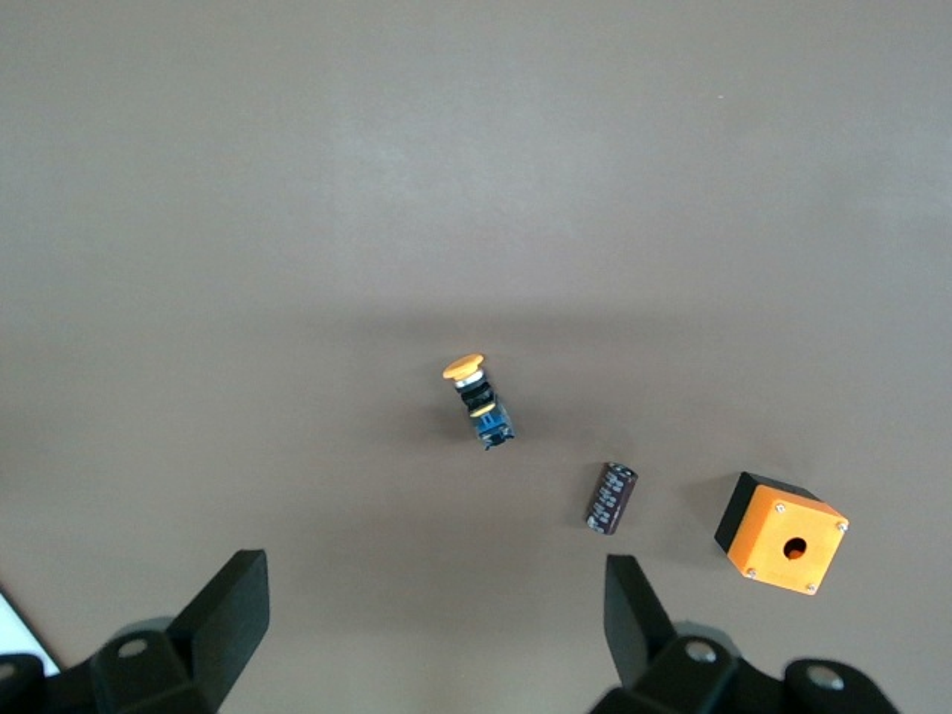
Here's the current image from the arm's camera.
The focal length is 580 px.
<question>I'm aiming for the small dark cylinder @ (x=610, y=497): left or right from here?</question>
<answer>right</answer>
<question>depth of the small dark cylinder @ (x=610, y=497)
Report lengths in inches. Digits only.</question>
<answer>20.7</answer>
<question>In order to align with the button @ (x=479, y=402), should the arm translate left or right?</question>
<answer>right</answer>
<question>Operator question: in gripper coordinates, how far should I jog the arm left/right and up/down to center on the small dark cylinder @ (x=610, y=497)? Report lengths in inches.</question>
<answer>5.3 right, then 4.3 down</answer>
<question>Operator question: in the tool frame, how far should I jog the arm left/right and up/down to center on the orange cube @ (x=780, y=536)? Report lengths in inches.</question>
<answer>10.8 right, then 5.2 down</answer>
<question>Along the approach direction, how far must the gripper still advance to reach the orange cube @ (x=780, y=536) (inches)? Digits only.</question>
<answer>12.4</answer>
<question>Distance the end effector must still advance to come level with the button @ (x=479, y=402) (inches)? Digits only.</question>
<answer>13.3</answer>
